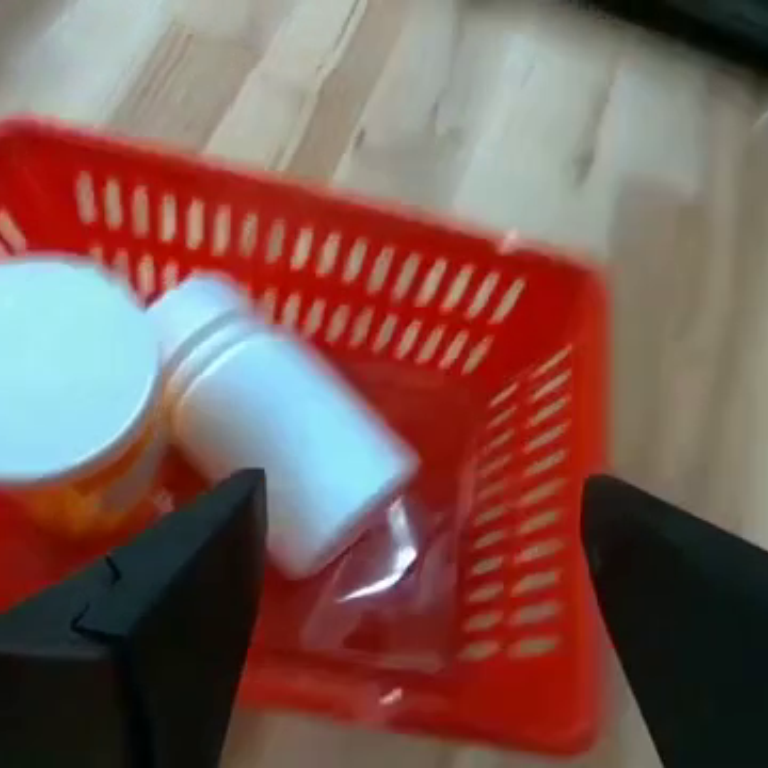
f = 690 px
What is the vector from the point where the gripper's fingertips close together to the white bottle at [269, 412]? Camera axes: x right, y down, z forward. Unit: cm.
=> (-3.3, -1.4, 4.7)
